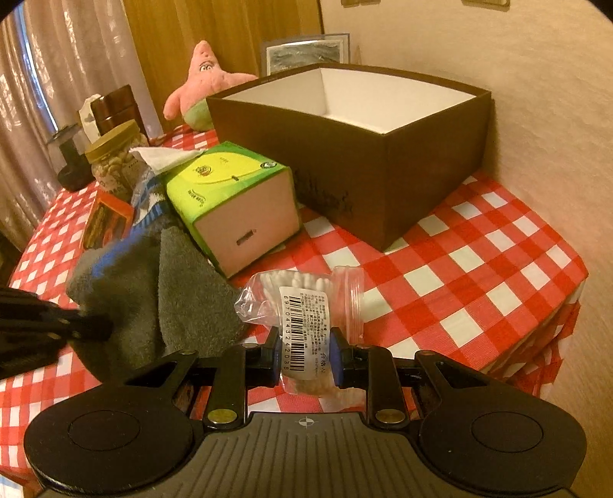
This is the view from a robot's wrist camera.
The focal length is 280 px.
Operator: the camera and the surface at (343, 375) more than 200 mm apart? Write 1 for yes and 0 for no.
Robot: 0
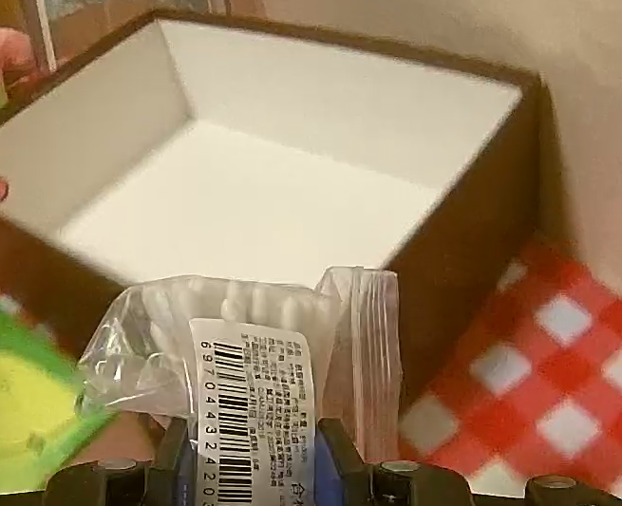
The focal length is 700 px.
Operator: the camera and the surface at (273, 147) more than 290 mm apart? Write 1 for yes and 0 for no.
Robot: 1
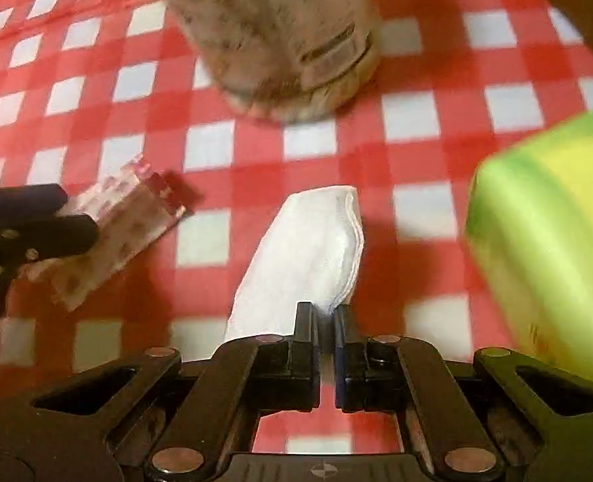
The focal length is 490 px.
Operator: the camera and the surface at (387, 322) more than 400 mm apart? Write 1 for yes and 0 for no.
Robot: 0
